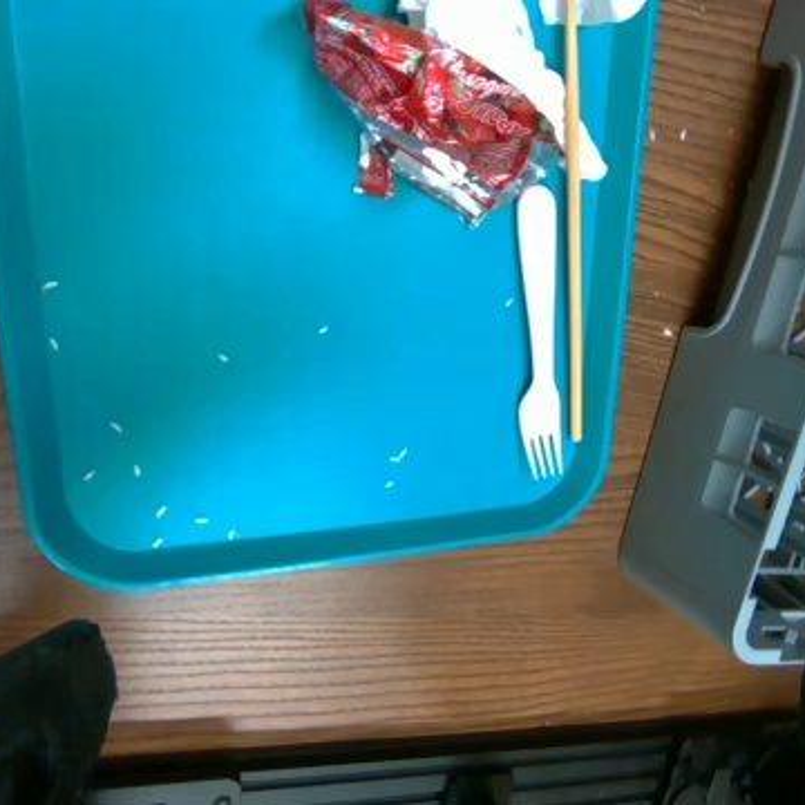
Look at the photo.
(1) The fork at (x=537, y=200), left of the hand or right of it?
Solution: right
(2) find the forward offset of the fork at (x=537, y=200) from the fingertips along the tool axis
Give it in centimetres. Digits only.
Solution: 31.0
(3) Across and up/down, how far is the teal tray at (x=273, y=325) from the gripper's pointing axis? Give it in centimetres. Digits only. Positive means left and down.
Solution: (+8.8, +4.7)
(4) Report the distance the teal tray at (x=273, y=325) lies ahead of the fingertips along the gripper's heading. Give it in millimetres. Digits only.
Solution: 258
